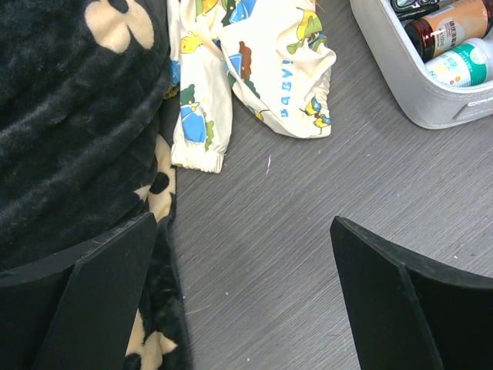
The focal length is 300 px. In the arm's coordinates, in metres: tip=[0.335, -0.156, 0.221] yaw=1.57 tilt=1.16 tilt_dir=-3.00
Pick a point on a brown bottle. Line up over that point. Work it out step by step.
Brown bottle: at (437, 32)
Spot straight below the gripper: (300, 246)
Error right in the picture ~ 0.149 m
Error up in the picture ~ 0.198 m
Picture right, in the arm's axes = (cos(yaw), sin(yaw)) = (cos(1.57), sin(1.57)) = (0.001, 1.000)
Picture up, in the arm's axes = (-sin(yaw), cos(yaw)) = (-1.000, 0.001)
Move = error right * picture right + error up * picture up = 0.149 * (0.001, 1.000) + 0.198 * (-1.000, 0.001) = (-0.198, 0.149) m
New position = tip + move = (0.335, -0.156) + (-0.198, 0.149) = (0.137, -0.007) m
Length of the move = sqrt((-0.198)**2 + 0.149**2) = 0.248 m
Already lined up (within 0.02 m)? 0.248 >= 0.02, so no
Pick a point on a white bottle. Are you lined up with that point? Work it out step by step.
White bottle: at (466, 65)
Spot straight below the gripper: (300, 246)
Error right in the picture ~ 0.167 m
Error up in the picture ~ 0.157 m
Picture right, in the arm's axes = (cos(yaw), sin(yaw)) = (cos(1.57), sin(1.57)) = (0.001, 1.000)
Picture up, in the arm's axes = (-sin(yaw), cos(yaw)) = (-1.000, 0.001)
Move = error right * picture right + error up * picture up = 0.167 * (0.001, 1.000) + 0.157 * (-1.000, 0.001) = (-0.157, 0.167) m
New position = tip + move = (0.335, -0.156) + (-0.157, 0.167) = (0.178, 0.011) m
Length of the move = sqrt((-0.157)**2 + 0.167**2) = 0.229 m
Lined up (within 0.02 m)? 0.229 >= 0.02, so no
